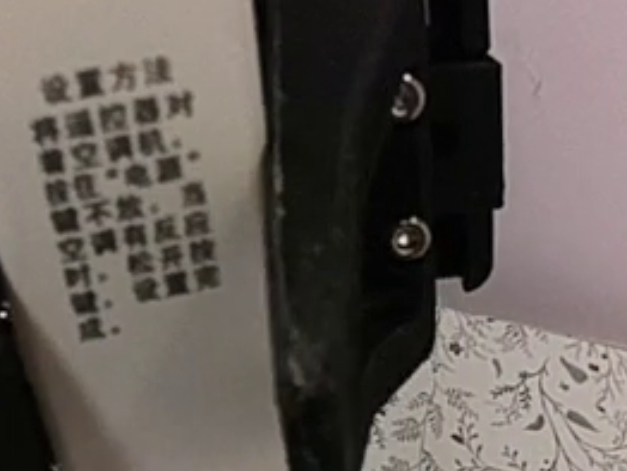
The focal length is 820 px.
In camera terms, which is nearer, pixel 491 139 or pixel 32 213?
pixel 32 213

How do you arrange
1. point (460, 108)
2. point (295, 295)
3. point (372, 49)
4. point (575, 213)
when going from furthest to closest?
point (575, 213), point (460, 108), point (372, 49), point (295, 295)

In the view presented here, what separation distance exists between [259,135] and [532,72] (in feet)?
2.035

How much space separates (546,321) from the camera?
79.7 centimetres

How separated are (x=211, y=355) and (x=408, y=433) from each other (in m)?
0.533

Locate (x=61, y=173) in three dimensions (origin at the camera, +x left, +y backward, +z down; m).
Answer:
(0.022, -0.070, -0.006)

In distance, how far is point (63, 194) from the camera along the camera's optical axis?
0.071m

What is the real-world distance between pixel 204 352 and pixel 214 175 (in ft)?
0.063

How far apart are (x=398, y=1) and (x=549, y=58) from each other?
0.584 meters

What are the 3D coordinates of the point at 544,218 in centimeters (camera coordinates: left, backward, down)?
(-21.1, -73.0, -1.7)

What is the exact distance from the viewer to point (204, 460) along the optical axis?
0.087 metres

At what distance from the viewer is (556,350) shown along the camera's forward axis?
71.4 cm

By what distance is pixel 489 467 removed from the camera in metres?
0.581

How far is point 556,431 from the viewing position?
0.628 m

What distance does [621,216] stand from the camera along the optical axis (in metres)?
0.725

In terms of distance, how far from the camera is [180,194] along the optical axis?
0.243ft

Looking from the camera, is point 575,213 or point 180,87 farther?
point 575,213

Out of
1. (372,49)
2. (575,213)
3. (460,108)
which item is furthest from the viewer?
(575,213)

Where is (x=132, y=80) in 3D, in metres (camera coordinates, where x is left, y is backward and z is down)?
(0.015, -0.068, -0.013)

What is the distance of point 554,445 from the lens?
0.615 metres

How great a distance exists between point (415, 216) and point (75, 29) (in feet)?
0.216
